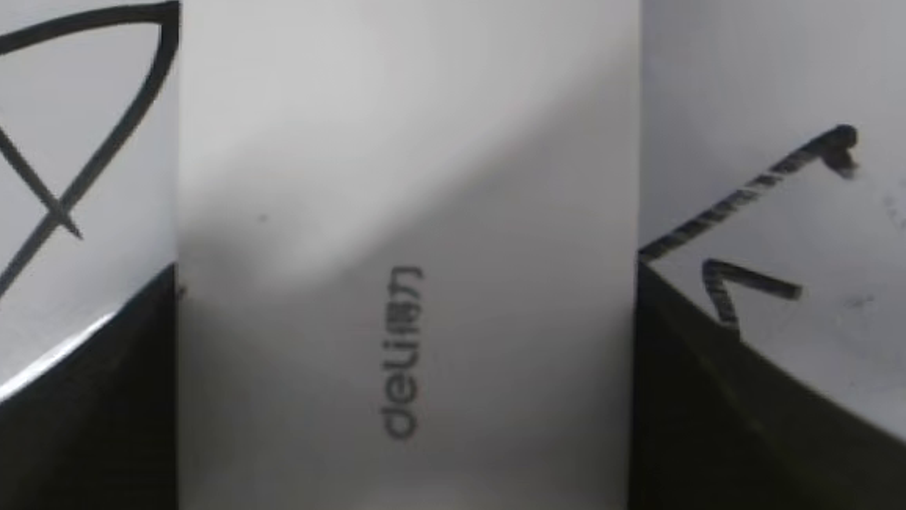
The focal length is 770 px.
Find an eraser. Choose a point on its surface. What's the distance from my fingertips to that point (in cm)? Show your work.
Where the fingertips would meet: pixel (400, 308), depth ≈ 12.1 cm
Eraser: pixel (405, 160), depth ≈ 10.0 cm
Forward = object depth - fingertip depth = 10.0 - 12.1 = -2.1 cm
Right of the fingertips ≈ 0.1 cm
Down from the fingertips ≈ -2.4 cm
Total distance = √(forward² + right² + down²) = √((-2.1)² + 0.1² + (-2.4)²) = 3.2 cm
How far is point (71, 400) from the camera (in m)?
0.080
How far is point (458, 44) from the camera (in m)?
0.100
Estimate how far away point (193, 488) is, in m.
0.101
